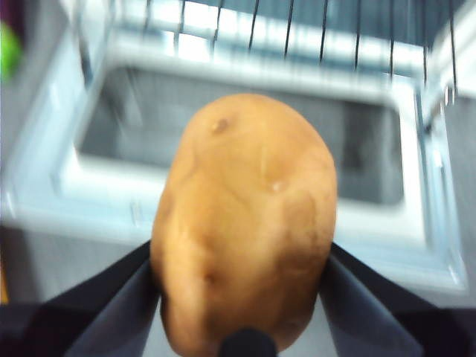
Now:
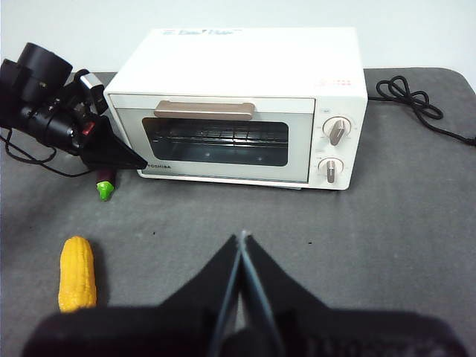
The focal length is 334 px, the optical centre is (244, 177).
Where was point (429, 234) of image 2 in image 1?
out of view
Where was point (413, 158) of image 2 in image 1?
out of view
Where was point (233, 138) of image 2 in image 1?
out of view
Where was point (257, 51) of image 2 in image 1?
out of view
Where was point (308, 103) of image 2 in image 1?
out of view
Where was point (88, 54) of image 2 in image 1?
out of view
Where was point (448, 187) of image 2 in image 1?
out of view
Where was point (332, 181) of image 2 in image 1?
out of view
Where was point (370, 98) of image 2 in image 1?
out of view
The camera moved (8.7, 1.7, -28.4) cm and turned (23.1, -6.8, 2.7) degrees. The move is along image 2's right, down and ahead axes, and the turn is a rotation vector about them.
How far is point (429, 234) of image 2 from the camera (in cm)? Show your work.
In image 1: out of view, so can't triangulate
Estimated depth: about 51.1 cm
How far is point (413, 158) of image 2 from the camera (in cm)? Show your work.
In image 1: out of view, so can't triangulate
Estimated depth: about 62.4 cm
